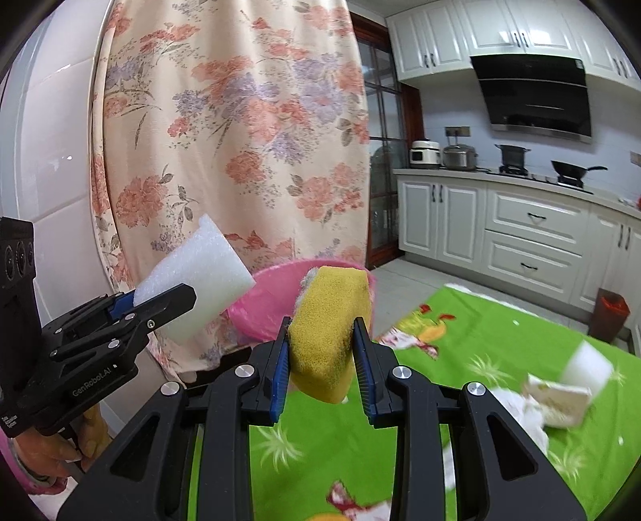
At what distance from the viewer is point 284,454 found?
20.4 centimetres

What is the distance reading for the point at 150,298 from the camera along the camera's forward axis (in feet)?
0.411

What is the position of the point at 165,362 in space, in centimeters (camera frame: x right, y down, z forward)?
(-32.5, 20.3, 40.9)

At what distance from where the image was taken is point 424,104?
186.9cm

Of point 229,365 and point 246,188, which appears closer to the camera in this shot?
point 246,188

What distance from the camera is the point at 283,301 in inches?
19.88

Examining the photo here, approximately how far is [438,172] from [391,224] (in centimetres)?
75.6

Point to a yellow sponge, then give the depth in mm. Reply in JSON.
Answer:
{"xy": [329, 337], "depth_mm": 101}

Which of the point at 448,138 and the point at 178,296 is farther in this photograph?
the point at 448,138

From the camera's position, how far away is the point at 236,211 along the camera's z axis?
0.485 meters

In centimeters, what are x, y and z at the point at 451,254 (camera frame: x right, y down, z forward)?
(96.9, -7.7, 167.1)

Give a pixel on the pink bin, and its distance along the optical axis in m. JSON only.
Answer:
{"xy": [265, 305], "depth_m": 0.475}

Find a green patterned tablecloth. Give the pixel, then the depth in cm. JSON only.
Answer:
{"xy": [501, 341], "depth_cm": 29.6}

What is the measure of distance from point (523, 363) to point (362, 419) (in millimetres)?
244

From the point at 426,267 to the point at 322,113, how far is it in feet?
5.583

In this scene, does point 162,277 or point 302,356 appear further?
point 162,277

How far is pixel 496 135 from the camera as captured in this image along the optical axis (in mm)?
1428

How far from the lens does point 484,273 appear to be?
146.9 cm

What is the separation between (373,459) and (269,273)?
1.225ft

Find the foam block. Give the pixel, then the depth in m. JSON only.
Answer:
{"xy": [192, 277], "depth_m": 0.147}

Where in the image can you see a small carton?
(557, 401)

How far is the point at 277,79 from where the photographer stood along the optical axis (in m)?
0.444
